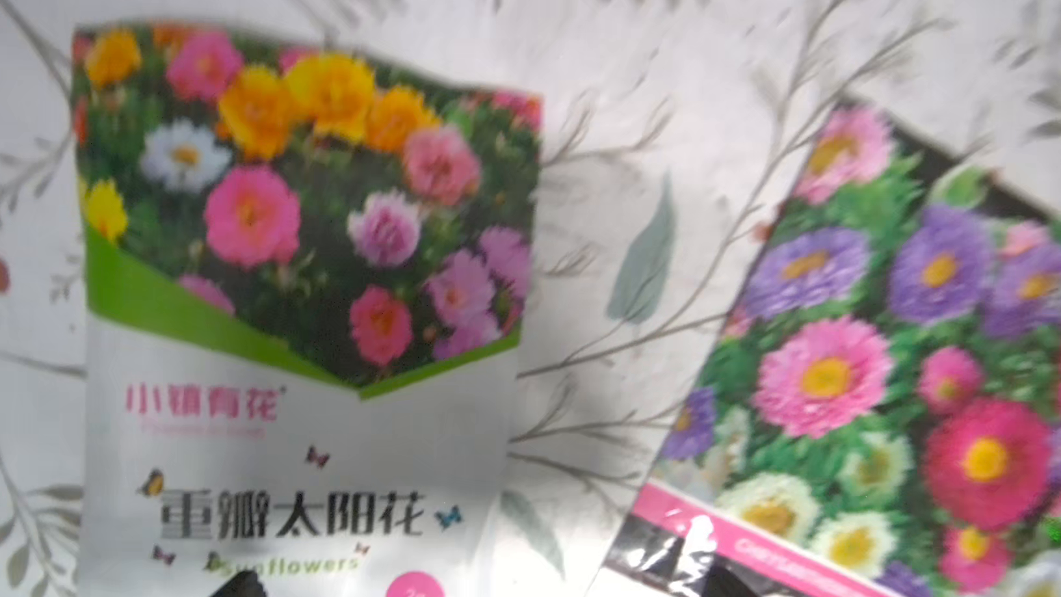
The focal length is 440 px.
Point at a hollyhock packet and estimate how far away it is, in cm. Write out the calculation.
Pixel: (308, 189)
Opposite edges: (88, 364), (513, 377)
Size in the image = sqrt((513 - 88)^2 + (377 - 364)^2) = 425 px
Real size ≈ 10.1 cm
Distance = focal length * real size / size in the image = 440 * 10.1 / 425 = 10.5 cm
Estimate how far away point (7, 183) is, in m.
0.10
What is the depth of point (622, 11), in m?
0.10
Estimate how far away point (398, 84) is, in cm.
9.9
